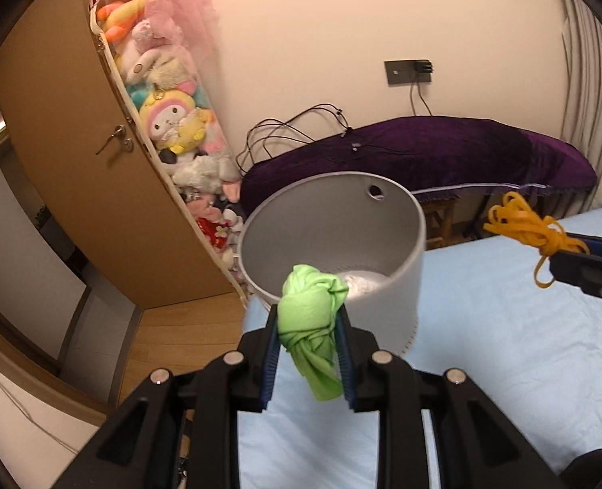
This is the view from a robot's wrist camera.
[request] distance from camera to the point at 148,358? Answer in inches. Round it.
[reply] 45
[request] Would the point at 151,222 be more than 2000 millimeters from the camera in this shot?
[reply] no
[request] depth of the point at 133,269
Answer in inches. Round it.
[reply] 46
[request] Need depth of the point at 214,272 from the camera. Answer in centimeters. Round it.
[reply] 118
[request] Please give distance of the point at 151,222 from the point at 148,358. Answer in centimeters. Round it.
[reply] 83
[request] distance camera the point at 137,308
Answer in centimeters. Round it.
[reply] 148
